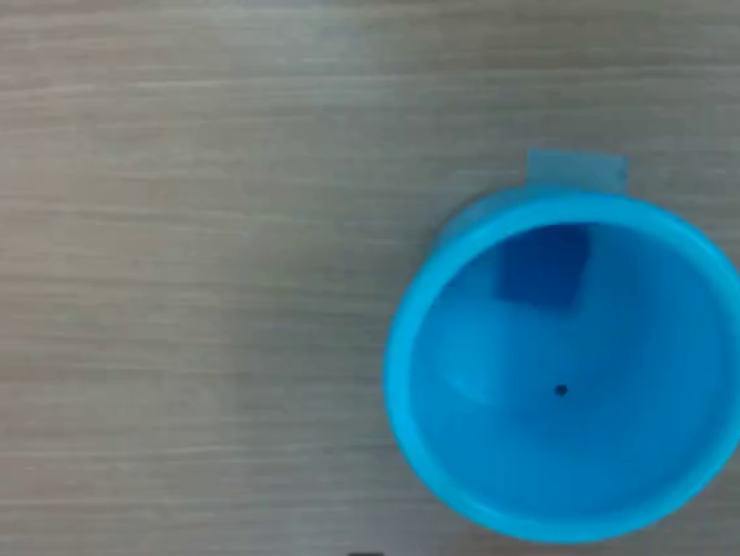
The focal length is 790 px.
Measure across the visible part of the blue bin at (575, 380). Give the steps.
True span ≈ 10.2 cm
Edge pixels: (442, 499), (694, 228)
Span in the image = √((694 − 442)² + (499 − 228)²) = 370 px
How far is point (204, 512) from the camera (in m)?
0.309
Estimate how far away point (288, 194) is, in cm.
26.9
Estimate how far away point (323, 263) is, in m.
0.277
